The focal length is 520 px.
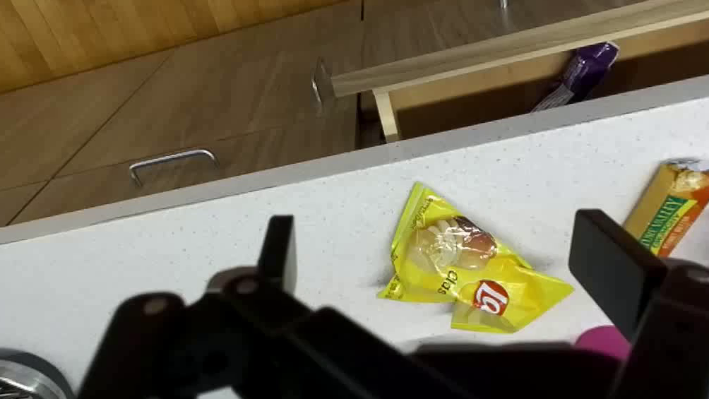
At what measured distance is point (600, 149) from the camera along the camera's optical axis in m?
0.42

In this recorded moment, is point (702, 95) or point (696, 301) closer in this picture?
point (696, 301)

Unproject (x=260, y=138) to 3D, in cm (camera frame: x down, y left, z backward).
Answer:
(-7.9, 12.2, -66.3)

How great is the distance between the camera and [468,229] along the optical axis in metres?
0.47

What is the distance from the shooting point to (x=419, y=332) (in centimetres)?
54.3

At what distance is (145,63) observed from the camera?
1170 mm

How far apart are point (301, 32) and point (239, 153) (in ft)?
1.60

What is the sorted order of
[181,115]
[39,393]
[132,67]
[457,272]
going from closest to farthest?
[457,272]
[39,393]
[181,115]
[132,67]

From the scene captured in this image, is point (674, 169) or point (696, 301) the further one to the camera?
point (674, 169)

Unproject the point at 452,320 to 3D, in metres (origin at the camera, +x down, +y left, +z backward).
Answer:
(0.120, -0.097, -0.526)

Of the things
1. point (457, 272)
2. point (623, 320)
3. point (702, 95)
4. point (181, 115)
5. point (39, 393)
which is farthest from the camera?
point (181, 115)

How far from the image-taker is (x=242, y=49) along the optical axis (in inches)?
41.30

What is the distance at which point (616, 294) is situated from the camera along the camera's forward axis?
14.1 cm

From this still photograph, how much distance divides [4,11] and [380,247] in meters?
1.28

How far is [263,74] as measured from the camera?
871 millimetres

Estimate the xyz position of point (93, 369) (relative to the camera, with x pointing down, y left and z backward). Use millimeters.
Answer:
(30, 46, -91)

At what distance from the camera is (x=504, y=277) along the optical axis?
493 mm

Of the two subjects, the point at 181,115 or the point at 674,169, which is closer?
the point at 674,169

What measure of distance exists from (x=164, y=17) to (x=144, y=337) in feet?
4.27

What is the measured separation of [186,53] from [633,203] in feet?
3.25

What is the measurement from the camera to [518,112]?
1.858ft

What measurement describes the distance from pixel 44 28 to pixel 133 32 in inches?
8.87

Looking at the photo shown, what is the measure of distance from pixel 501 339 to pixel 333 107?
0.35 meters
